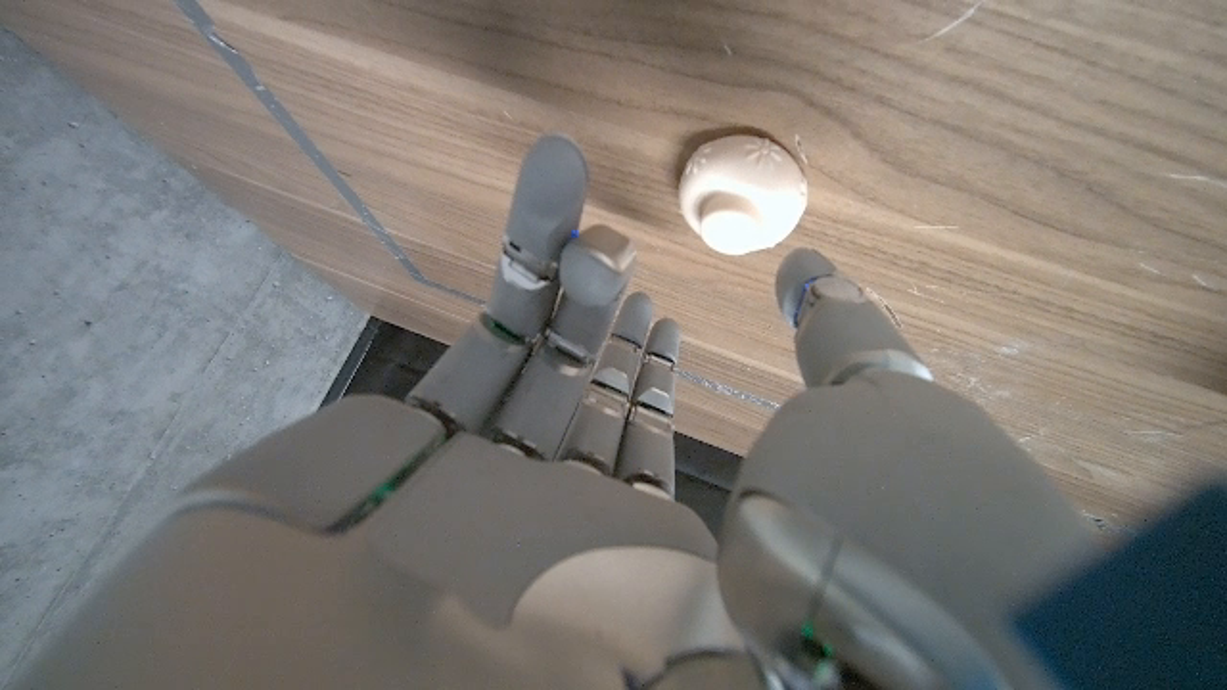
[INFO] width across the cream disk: 1.8 inches.
